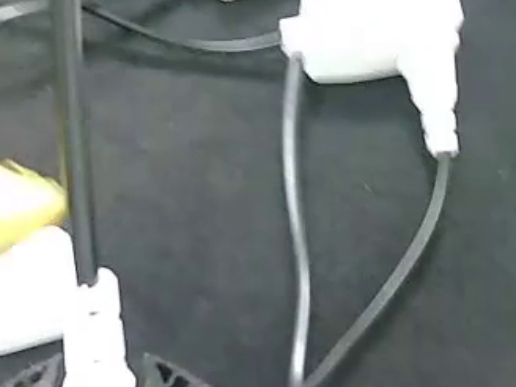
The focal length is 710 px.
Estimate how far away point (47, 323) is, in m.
0.220
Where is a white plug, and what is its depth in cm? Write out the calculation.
Position in the image: (386, 24)
Edge pixels: (287, 53), (454, 59)
Size in pixels = √((454 − 287)² + (59 − 53)²) = 167 px
Actual size ≈ 5.5 cm
Distance from the camera = focal length × actual size ÷ size in pixels = 710 × 5.5 ÷ 167 = 23.4 cm
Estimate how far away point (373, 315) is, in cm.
23.3
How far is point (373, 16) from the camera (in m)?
0.239
